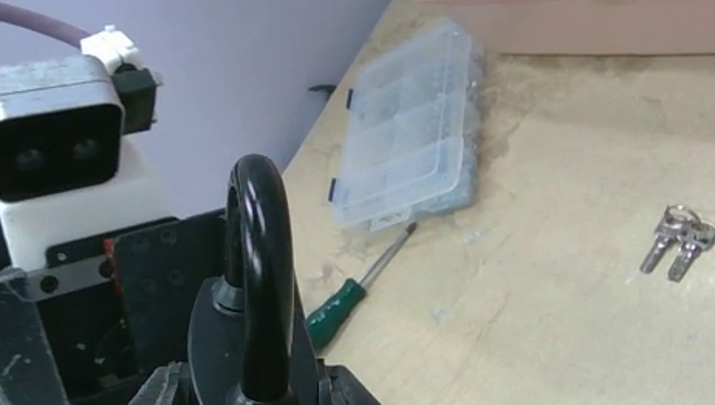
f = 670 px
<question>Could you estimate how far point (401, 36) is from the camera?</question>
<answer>803 mm</answer>
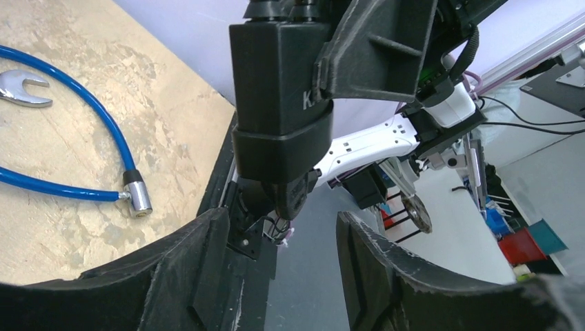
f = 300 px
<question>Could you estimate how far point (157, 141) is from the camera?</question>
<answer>458 mm</answer>
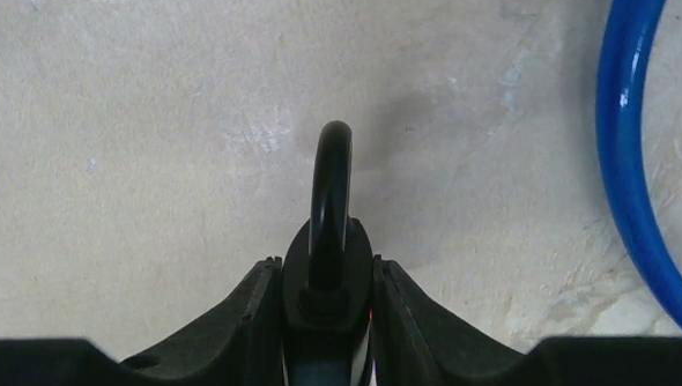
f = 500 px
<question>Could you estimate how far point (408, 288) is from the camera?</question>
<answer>116 mm</answer>
